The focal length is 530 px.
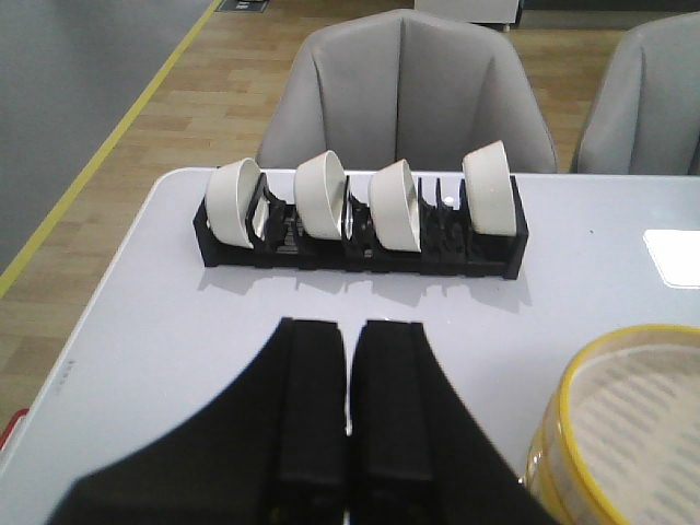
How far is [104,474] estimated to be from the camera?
0.212 feet

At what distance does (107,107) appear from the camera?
2493 mm

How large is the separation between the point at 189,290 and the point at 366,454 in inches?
24.96

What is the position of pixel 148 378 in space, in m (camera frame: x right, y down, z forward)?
(-0.218, 0.152, 0.581)

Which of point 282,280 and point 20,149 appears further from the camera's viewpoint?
point 20,149

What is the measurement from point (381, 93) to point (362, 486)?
0.908 meters

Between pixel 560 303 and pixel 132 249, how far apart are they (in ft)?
1.822

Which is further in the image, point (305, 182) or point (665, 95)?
point (665, 95)

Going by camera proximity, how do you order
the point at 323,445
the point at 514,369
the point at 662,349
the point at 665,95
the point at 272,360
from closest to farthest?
1. the point at 323,445
2. the point at 272,360
3. the point at 662,349
4. the point at 514,369
5. the point at 665,95

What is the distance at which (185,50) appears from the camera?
3.155 m

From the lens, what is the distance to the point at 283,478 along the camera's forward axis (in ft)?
0.234

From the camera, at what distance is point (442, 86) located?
91.4 centimetres

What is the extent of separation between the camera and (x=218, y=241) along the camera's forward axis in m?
0.688

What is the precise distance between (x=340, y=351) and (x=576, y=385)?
39.5cm

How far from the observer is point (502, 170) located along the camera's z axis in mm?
607

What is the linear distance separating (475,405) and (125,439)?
350 mm

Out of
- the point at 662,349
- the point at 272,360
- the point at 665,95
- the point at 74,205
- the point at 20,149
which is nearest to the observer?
the point at 272,360

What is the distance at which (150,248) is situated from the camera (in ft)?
2.390

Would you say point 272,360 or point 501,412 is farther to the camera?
point 501,412

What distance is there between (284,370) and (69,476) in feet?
1.704

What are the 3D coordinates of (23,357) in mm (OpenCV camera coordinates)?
(-934, 339, 1543)

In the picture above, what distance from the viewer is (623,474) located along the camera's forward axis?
393 millimetres

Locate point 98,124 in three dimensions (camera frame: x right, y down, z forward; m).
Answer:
(-1.124, -0.509, 2.411)
